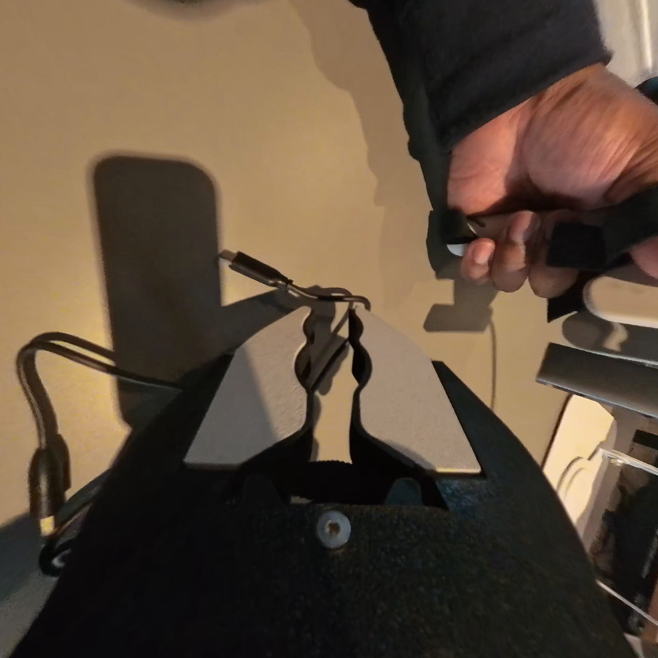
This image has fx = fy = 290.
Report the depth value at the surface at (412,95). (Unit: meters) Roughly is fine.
Maybe 0.19 meters.

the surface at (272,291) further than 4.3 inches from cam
yes

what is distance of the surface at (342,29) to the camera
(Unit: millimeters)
Around 160 millimeters.

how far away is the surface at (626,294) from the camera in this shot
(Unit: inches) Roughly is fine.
Roughly 5 inches.

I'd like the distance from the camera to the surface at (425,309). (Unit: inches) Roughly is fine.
Maybe 8 inches.

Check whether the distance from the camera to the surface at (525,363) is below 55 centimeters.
yes

